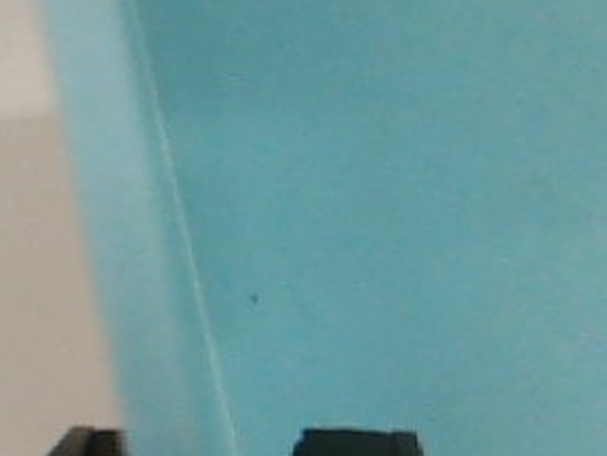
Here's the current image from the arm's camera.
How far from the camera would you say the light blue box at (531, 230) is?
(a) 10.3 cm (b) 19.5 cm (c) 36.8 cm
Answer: b
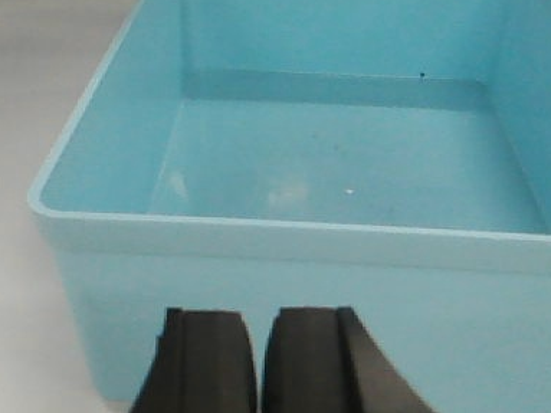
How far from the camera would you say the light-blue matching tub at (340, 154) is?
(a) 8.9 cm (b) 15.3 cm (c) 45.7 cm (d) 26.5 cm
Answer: c
